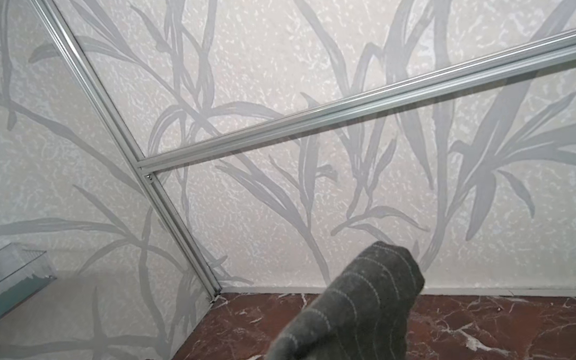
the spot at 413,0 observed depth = 500 millimetres.
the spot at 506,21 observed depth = 458 millimetres.
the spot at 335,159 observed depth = 695 millimetres.
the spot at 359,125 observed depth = 637 millimetres.
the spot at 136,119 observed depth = 901 millimetres.
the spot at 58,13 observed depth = 843 millimetres.
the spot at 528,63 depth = 454 millimetres.
